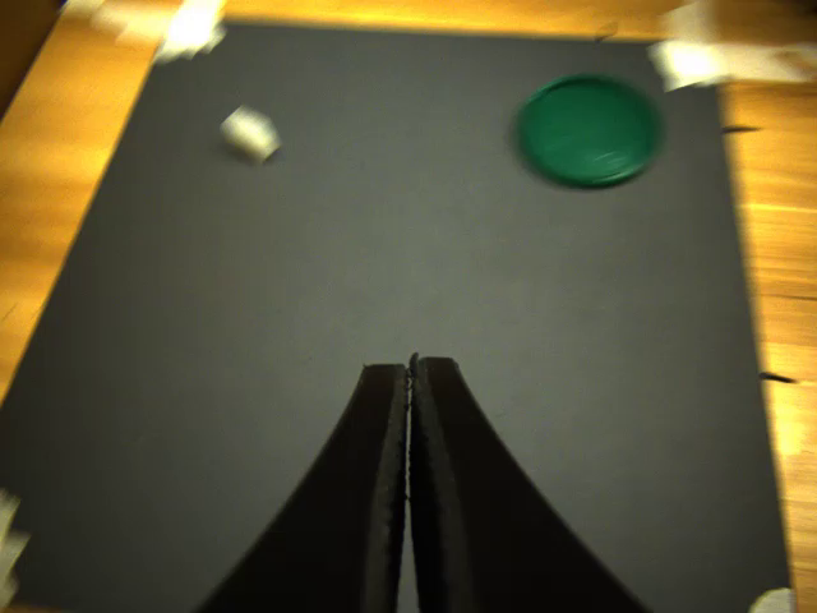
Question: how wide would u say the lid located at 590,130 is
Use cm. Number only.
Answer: 8.6

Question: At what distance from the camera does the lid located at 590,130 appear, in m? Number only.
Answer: 0.466

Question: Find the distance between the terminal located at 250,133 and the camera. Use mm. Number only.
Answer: 482

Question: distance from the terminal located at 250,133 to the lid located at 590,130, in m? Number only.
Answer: 0.207

